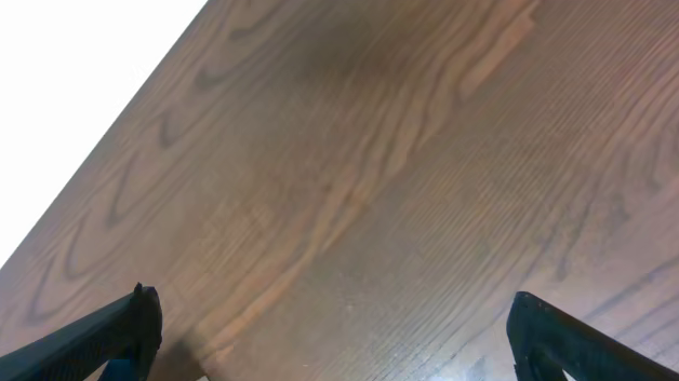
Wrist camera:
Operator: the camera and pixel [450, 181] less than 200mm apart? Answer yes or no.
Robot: No.
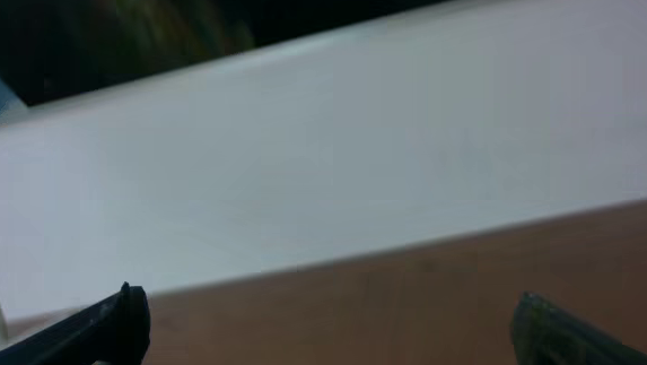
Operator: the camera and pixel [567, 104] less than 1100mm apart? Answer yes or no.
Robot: Yes.
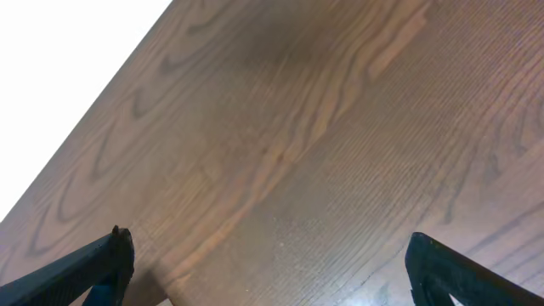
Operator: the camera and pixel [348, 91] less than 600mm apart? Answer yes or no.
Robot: Yes.
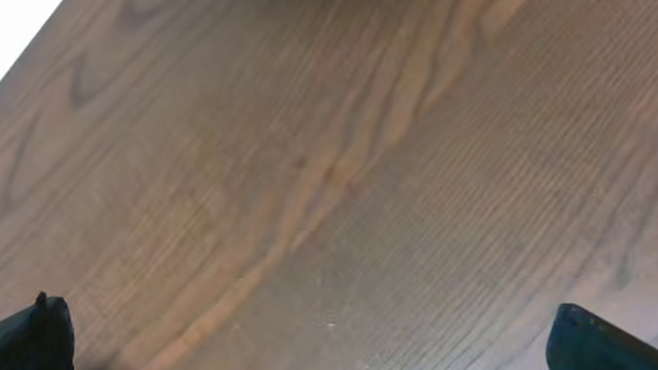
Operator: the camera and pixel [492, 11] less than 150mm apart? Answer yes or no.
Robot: No.
